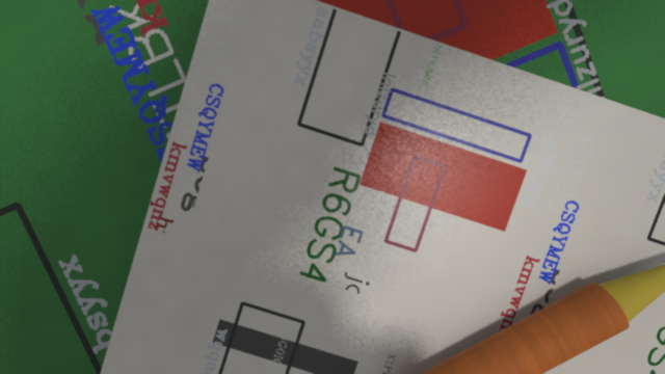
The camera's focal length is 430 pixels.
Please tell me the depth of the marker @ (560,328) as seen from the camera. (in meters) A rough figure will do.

The depth is 0.12 meters.

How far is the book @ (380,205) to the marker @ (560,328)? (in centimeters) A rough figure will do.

Estimated: 6 centimeters.

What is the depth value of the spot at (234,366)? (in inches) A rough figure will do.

The depth is 5 inches.

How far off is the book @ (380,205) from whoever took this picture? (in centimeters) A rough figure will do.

I'd say 13 centimeters.

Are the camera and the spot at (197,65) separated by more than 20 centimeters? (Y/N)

N

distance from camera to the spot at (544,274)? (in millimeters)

It's roughly 134 millimeters from the lens.

